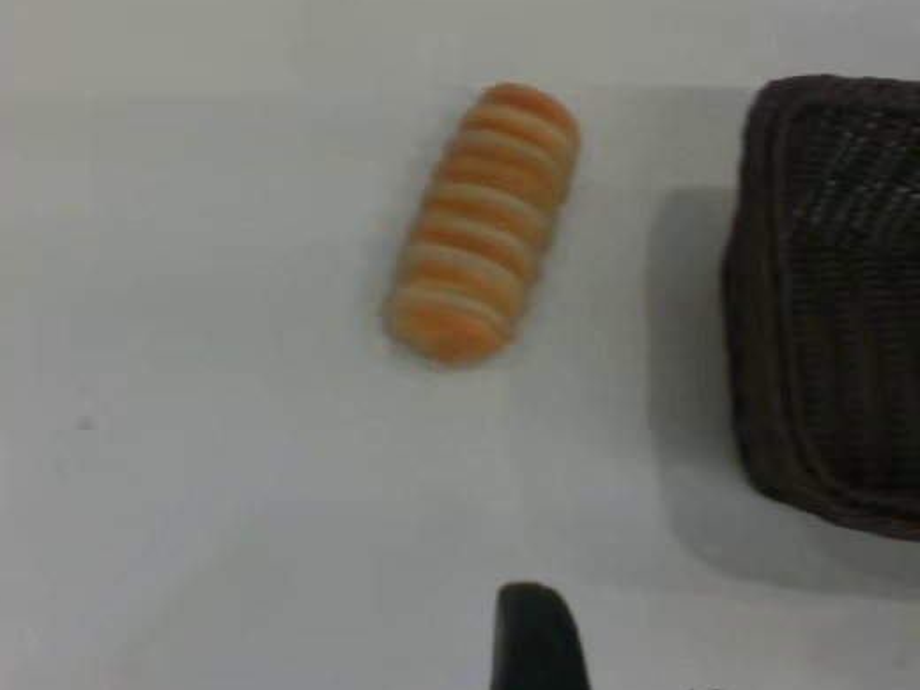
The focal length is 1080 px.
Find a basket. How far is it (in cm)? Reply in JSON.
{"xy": [823, 250], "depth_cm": 54.2}
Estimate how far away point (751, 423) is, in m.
0.474
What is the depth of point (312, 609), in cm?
47.1
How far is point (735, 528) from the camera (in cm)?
49.7
